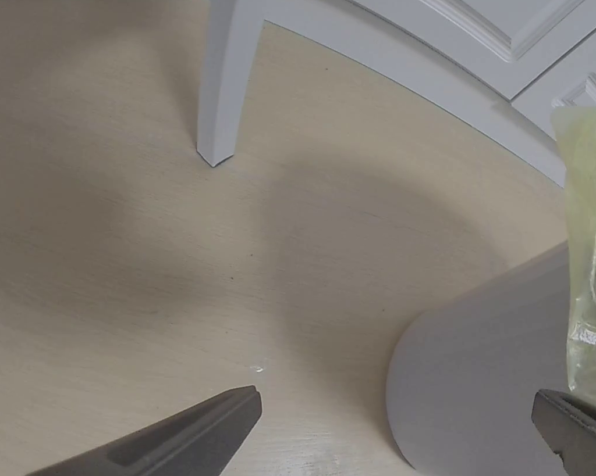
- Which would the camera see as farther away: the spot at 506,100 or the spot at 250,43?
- The spot at 506,100.
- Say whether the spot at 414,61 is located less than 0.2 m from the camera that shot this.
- No.
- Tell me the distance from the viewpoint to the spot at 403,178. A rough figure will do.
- 0.35 m.
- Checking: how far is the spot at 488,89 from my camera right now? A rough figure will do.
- 0.38 m.
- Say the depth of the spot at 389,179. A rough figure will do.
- 0.34 m.
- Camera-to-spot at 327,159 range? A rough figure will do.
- 0.33 m.
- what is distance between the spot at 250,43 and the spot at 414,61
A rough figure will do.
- 0.32 m.
